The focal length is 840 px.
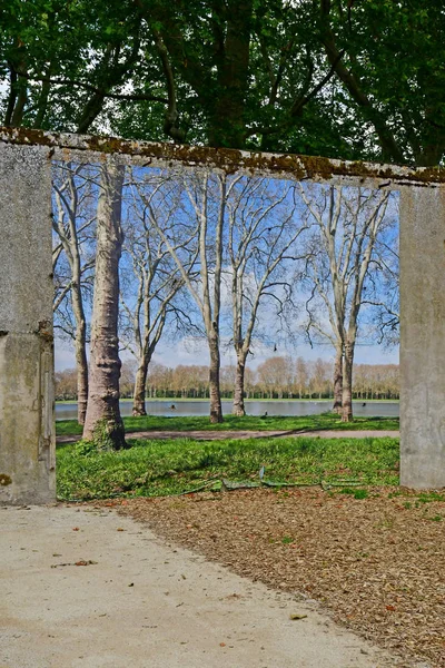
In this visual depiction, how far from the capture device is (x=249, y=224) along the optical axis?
9.86 metres

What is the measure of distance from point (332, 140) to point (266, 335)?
6.10 metres

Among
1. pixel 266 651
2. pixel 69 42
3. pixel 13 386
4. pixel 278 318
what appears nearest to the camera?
pixel 266 651

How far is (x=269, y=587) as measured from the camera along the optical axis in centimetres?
552

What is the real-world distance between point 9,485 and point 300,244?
4.34 meters

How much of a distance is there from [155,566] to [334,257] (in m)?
5.21

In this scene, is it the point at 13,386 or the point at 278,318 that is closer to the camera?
the point at 13,386

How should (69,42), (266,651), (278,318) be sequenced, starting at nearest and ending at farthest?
(266,651) → (278,318) → (69,42)

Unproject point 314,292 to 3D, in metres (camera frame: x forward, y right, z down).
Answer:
(10.16, 1.11, -0.50)

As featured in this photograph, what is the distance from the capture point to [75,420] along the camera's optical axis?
9156 millimetres

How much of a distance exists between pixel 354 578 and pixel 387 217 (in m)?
5.63

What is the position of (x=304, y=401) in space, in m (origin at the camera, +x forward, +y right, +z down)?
(10.27, 1.00, 0.82)

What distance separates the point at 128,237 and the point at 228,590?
4.83m

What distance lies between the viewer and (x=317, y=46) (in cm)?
1515

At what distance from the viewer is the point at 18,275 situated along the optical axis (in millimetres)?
8586

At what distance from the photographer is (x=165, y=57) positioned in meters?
13.3

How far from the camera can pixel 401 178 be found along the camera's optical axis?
10258 millimetres

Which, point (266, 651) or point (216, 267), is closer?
point (266, 651)

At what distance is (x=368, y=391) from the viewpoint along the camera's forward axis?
10.3 m

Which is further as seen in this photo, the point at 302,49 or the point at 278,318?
the point at 302,49

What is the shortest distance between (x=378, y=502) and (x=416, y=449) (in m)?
1.29

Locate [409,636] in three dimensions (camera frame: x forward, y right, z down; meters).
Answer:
(4.52, 1.01, 1.62)

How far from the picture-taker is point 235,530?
24.2 ft
